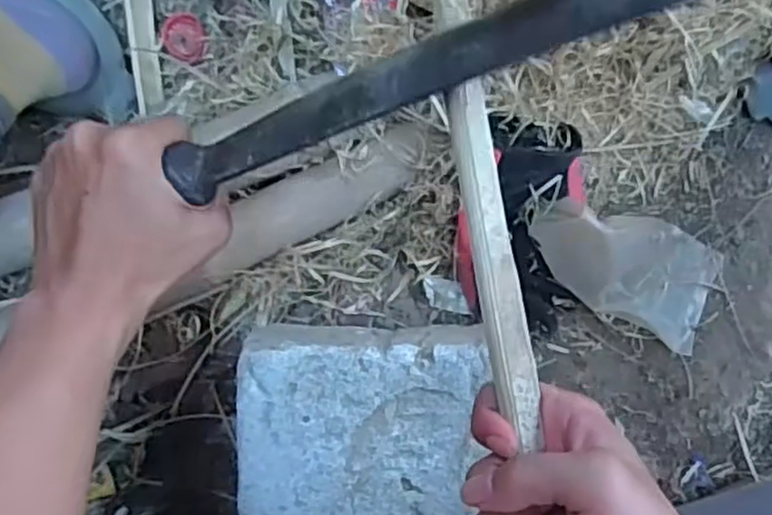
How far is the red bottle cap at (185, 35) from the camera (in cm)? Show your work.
Edges: (183, 12), (183, 63)
Actual size ≈ 3.9 cm
Size in the image = 63 - 12 = 51 px
Focal length ≈ 720 px
Distance from the camera = focal length × actual size / size in the image = 720 × 3.9 / 51 = 55.1 cm
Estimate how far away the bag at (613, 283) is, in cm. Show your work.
Edges: (533, 217), (705, 305)
Actual size ≈ 15.5 cm
Size in the image = √((705 - 533)² + (305 - 217)²) = 193 px
Distance from the camera = focal length × actual size / size in the image = 720 × 15.5 / 193 = 57.8 cm
